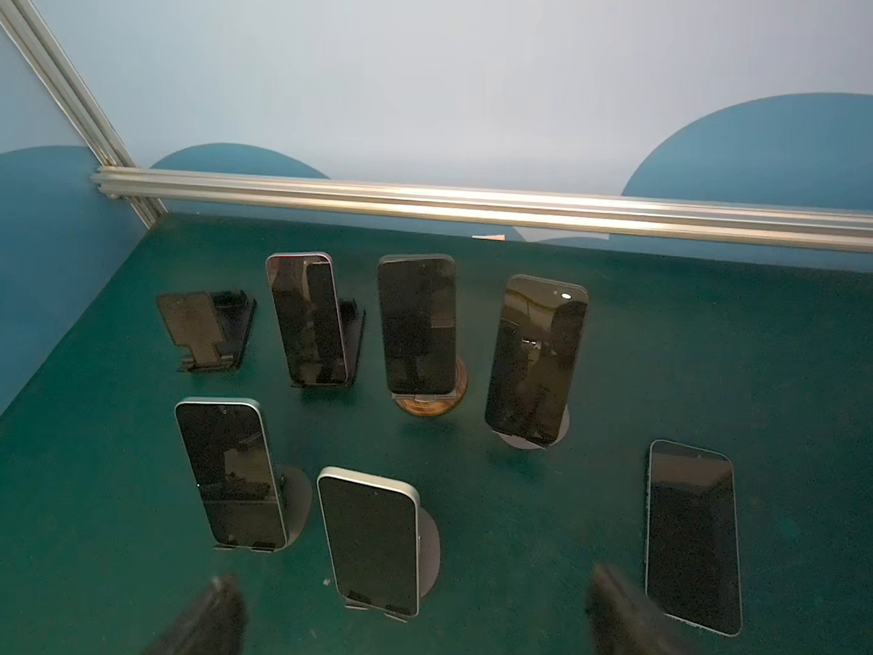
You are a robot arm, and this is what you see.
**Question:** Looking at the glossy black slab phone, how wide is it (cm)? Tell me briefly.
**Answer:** roughly 7.1 centimeters

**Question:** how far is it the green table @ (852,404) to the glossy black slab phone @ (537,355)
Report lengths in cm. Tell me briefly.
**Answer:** Roughly 34.0 centimeters.

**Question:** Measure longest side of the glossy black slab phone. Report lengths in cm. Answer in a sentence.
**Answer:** I'd guess 15.3 centimeters.

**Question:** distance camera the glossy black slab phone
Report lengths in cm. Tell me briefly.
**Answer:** Close to 38.9 centimeters.

